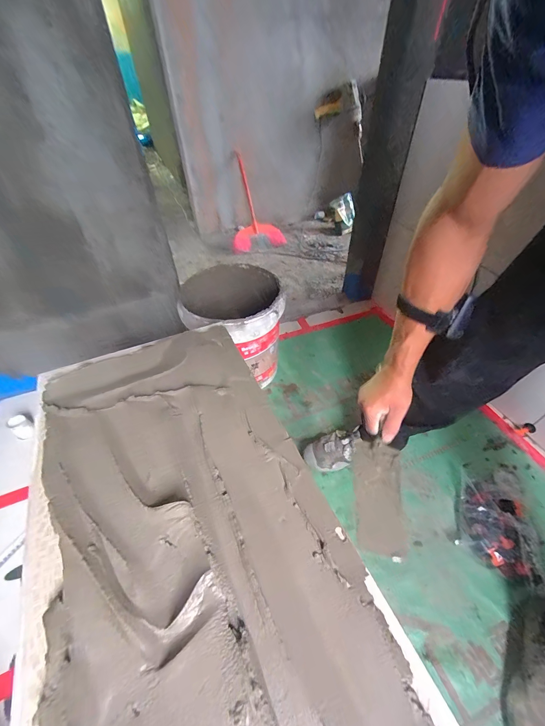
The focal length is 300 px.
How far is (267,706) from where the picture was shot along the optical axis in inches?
11.40

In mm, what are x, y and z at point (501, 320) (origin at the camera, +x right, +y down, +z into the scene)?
(375, -70, 485)

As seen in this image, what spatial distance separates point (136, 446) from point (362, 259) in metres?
1.320

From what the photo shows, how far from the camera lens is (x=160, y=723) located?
0.948 feet

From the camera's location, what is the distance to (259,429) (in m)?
0.517

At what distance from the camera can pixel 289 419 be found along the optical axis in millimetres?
991

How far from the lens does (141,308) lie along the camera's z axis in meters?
1.038

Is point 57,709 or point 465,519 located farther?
point 465,519

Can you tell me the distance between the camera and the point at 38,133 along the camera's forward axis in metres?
0.676

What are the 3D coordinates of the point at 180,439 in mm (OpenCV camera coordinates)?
(-153, 127, 493)

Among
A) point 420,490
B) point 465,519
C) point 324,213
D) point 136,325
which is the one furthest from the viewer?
point 324,213

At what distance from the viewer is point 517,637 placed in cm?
62.1

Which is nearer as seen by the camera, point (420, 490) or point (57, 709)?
point (57, 709)

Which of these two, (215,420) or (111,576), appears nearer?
(111,576)

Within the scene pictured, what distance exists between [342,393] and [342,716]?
0.845 meters

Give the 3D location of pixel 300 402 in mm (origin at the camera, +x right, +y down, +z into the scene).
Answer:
(100, 141, 1054)

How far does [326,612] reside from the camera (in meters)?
0.337

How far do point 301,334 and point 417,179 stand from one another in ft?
2.312

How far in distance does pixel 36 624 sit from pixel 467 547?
0.844 meters

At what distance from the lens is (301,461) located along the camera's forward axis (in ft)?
1.574

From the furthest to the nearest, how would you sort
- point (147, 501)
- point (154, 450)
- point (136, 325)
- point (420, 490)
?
point (136, 325)
point (420, 490)
point (154, 450)
point (147, 501)

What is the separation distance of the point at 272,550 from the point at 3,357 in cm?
101.2

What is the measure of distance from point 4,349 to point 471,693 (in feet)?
4.630
